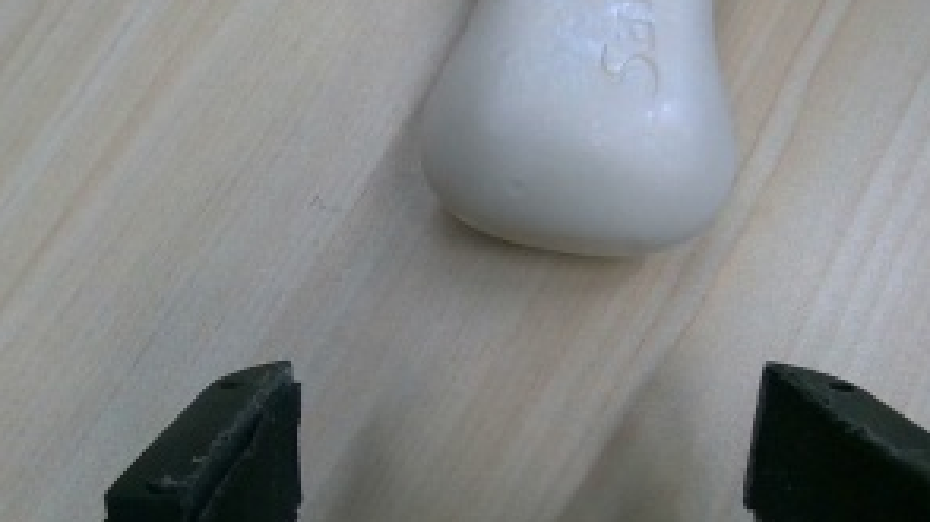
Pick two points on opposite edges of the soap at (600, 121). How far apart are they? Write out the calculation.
Physical span ≈ 5.0 cm
Edges: (422, 121), (729, 121)
Span in the image = 729 − 422 = 307 px
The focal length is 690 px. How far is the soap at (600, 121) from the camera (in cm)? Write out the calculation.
Distance = focal length × physical span / span in the image = 690 × 5.0 / 307 = 11.2 cm
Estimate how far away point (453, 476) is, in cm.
12.4
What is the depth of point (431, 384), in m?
0.127
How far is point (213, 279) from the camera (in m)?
0.130
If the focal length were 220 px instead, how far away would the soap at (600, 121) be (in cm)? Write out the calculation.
Distance = focal length × physical span / span in the image = 220 × 5.0 / 307 = 3.6 cm
